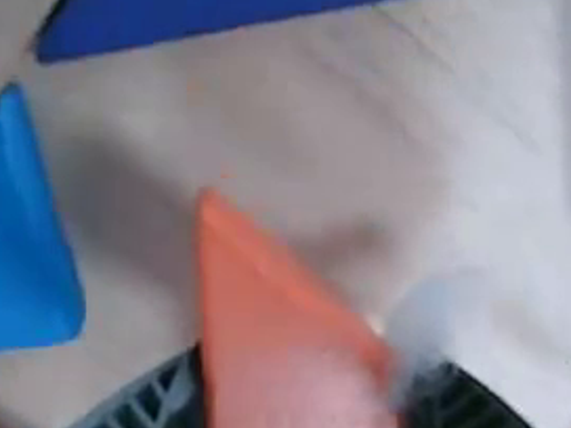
How far from the spot at pixel column 284, row 13 is the spot at pixel column 553, row 305?
A: 13 centimetres
B: 6 centimetres
B
Less than 8 centimetres between the lens and the spot at pixel column 553, row 305?
A: Yes
B: No
B
What is the depth value of the spot at pixel column 490, row 164?
A: 28 centimetres
B: 13 centimetres
B
Compute the depth of the spot at pixel column 284, row 13 in camera coordinates.
A: 36 centimetres
B: 11 centimetres
C: 17 centimetres
D: 25 centimetres
B
the depth at the spot at pixel column 7, row 284?
A: 13 centimetres
B: 27 centimetres
A
